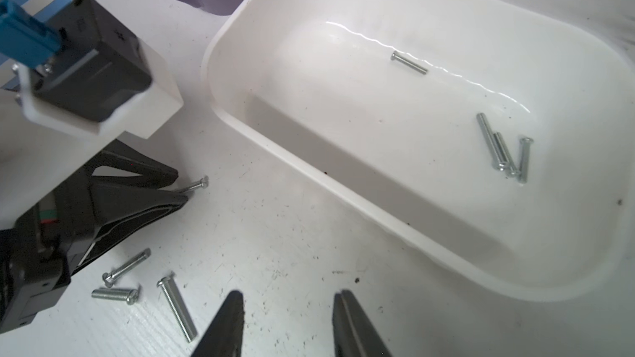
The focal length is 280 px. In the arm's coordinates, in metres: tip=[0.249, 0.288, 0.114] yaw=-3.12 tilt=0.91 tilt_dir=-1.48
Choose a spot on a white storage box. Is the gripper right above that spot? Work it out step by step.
White storage box: pixel (212, 69)
Spot straight below the gripper: (300, 296)
Gap right in the picture ≈ -0.057 m
Gap up in the picture ≈ 0.133 m
Picture right, in the arm's axes = (cos(yaw), sin(yaw)) = (cos(-3.12), sin(-3.12)) = (-1.000, -0.022)
Picture up, in the arm's axes = (-sin(yaw), cos(yaw)) = (0.022, -1.000)
Move = gap right × picture right + gap up × picture up = -0.057 × (-1.000, -0.022) + 0.133 × (0.022, -1.000) = (0.060, -0.132) m
Target = tip + move = (0.249, 0.288) + (0.060, -0.132) = (0.309, 0.156) m
Length of the move = √(0.060² + (-0.132)²) = 0.145 m
Lined up (within 0.02 m)? 0.145 ≥ 0.02, so no
